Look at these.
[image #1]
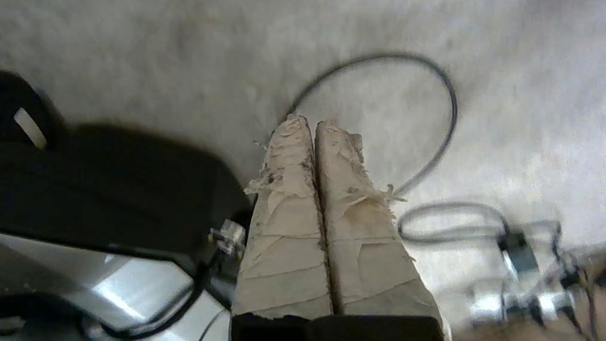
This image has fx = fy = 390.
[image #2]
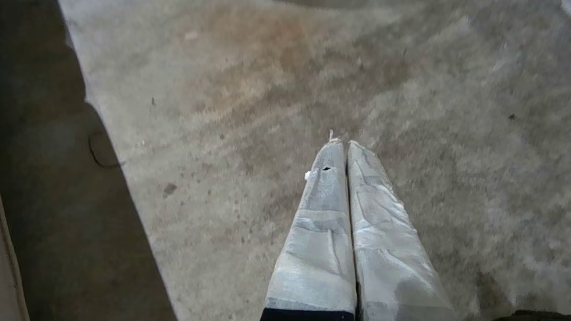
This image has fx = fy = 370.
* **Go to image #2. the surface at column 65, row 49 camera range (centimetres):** 82.6
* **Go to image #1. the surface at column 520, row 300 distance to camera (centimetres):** 88.4
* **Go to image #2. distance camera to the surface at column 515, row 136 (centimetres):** 68.4
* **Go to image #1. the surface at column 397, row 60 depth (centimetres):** 44.1
